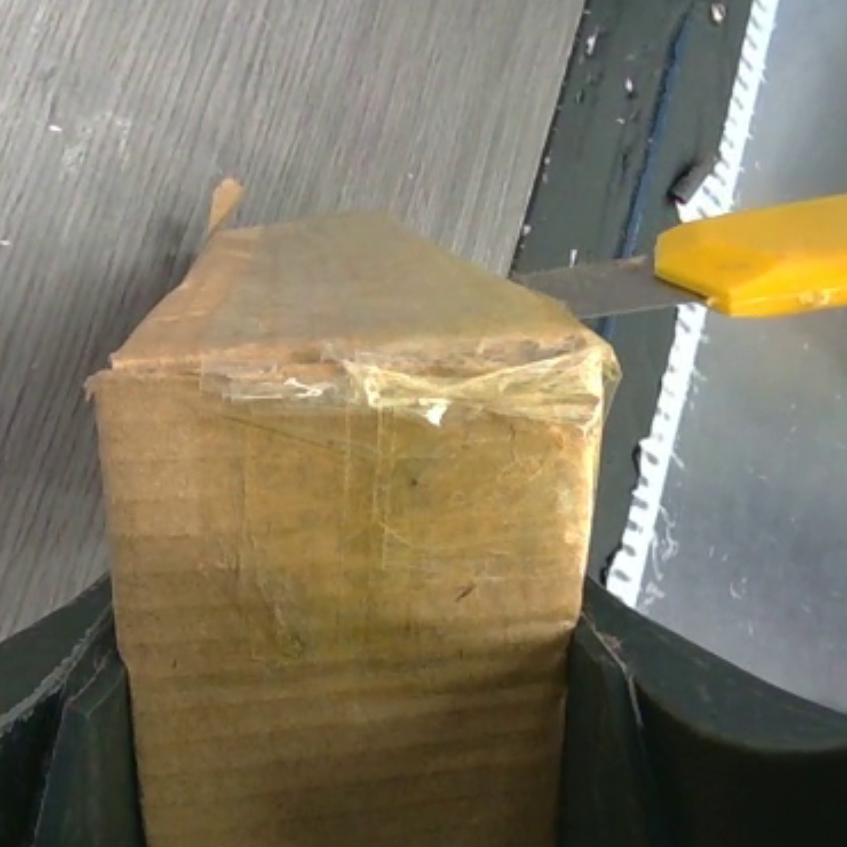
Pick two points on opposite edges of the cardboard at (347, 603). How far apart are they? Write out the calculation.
True size ≈ 4.9 cm
Edge pixels: (115, 603), (578, 603)
Size in pixels = 578 − 115 = 463 px
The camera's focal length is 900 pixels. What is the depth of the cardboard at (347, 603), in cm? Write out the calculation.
Depth = focal length × true size / size in pixels = 900 × 4.9 / 463 = 9.5 cm
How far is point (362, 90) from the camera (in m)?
0.302
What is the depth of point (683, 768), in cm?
6.7
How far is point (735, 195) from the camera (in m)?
0.445
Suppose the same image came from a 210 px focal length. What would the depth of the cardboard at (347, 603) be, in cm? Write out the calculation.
Depth = focal length × true size / size in pixels = 210 × 4.9 / 463 = 2.2 cm
